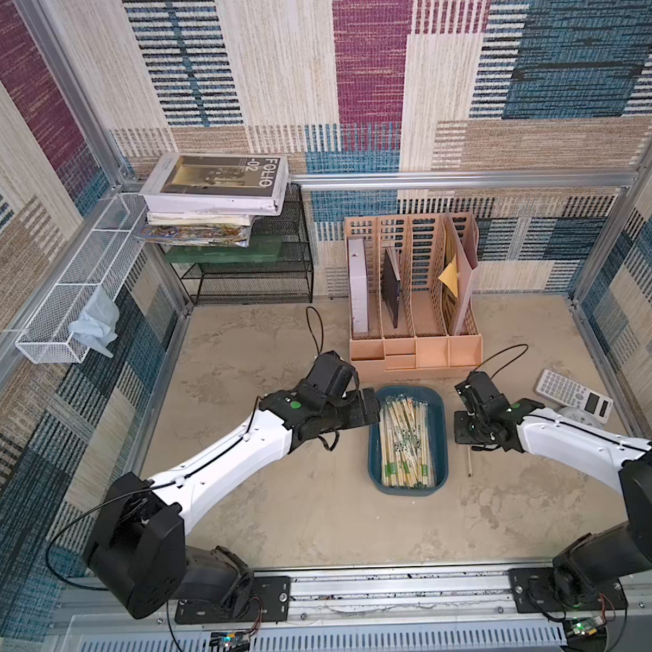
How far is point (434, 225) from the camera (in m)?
1.065
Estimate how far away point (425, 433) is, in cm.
94.0
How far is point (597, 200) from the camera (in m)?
1.042
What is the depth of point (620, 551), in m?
0.545
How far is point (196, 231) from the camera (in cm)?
83.6
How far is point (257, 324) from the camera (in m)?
1.183
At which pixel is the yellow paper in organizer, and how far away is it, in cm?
(449, 276), 90.8 cm
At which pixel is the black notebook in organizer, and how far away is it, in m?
(390, 277), 1.044 m
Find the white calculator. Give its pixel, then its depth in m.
(561, 390), 1.017 m
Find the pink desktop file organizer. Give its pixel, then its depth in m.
(413, 297), 1.247 m
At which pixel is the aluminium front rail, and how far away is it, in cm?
(475, 599), 75.3 cm
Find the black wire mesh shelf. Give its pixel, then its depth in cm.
(283, 280), 122.7 cm
